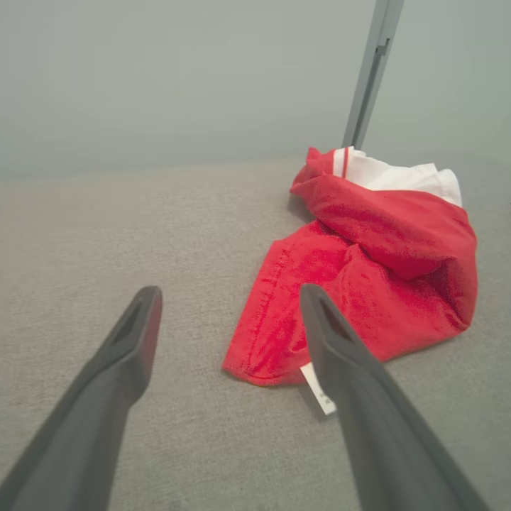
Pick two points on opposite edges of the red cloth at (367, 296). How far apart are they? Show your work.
Real size ~ 16.3 cm
Edges: (265, 257), (460, 332)
Apparent size = sqrt((460 - 265)**2 + (332 - 257)**2) = 209 px
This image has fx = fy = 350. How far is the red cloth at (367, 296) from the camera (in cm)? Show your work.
Distance = focal length * real size / apparent size = 350 * 16.3 / 209 = 27.3 cm
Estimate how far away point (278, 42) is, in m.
0.706
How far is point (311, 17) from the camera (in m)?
0.692
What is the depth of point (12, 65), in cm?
61.2
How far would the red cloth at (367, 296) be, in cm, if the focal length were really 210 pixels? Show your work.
Distance = focal length * real size / apparent size = 210 * 16.3 / 209 = 16.4 cm
